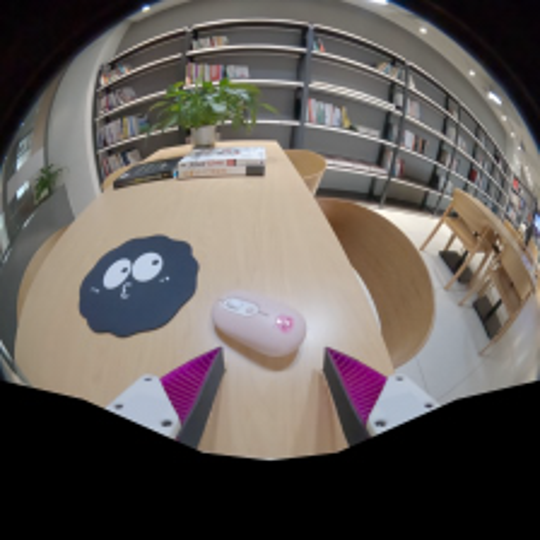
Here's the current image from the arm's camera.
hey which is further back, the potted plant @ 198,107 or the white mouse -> the potted plant
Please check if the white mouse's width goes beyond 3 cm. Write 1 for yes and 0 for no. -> 1
